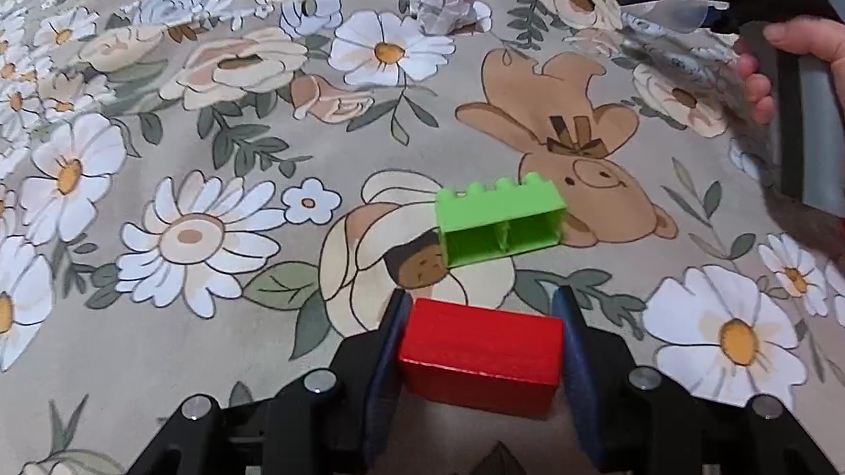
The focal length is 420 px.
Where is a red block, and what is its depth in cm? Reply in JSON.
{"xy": [480, 367], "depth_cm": 9.1}
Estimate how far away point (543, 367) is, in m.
0.09
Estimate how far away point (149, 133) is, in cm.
16.0
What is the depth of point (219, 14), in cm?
24.2
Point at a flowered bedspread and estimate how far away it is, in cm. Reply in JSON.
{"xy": [141, 132], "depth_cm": 16.0}
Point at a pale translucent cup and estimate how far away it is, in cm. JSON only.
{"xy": [673, 14], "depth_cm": 27.8}
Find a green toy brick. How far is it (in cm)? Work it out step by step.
Position in the image: (501, 224)
Endpoints: (438, 230), (565, 205)
Apparent size = √((565 − 438)² + (230 − 205)²) = 129 px
Physical size ≈ 4.5 cm
Distance = focal length × physical size / apparent size = 420 × 4.5 / 129 = 14.7 cm
